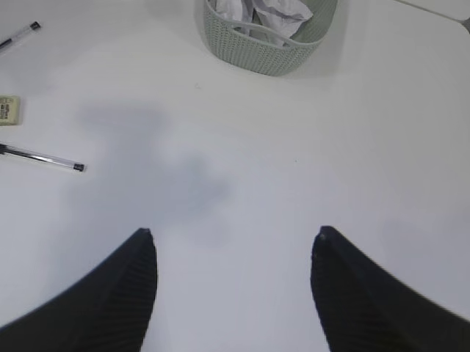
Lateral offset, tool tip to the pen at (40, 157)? To be in line with the pen at (40, 157), the fingertips should slide 20.5 centimeters to the left.
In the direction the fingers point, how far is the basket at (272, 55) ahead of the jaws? The along-axis distance from the fingertips to the basket at (272, 55) works out to 33.8 centimeters.
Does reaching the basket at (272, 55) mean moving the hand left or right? For alignment with the basket at (272, 55), the direction of travel is right.
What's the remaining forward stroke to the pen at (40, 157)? Looking down the gripper's axis, the fingertips are behind the pen at (40, 157) by 27.0 centimeters.
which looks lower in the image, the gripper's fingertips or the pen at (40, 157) In the image, the gripper's fingertips appear lower than the pen at (40, 157).
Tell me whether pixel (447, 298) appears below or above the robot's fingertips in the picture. Pixel (447, 298) appears below the robot's fingertips in the picture.
